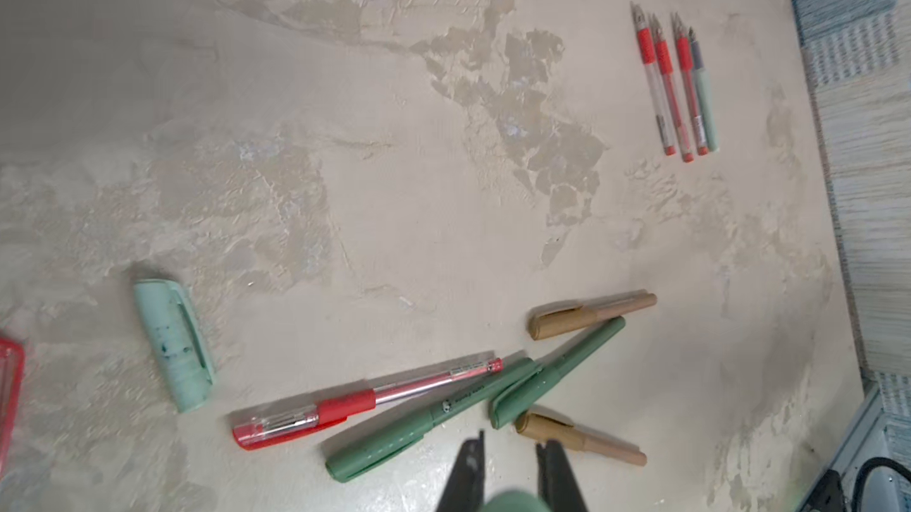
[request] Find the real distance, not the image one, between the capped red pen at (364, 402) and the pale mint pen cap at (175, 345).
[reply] around 9.1cm
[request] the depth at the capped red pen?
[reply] around 23.2cm
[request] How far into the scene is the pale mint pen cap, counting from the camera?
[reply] around 18.8cm
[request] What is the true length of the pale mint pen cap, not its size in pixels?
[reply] around 5.6cm
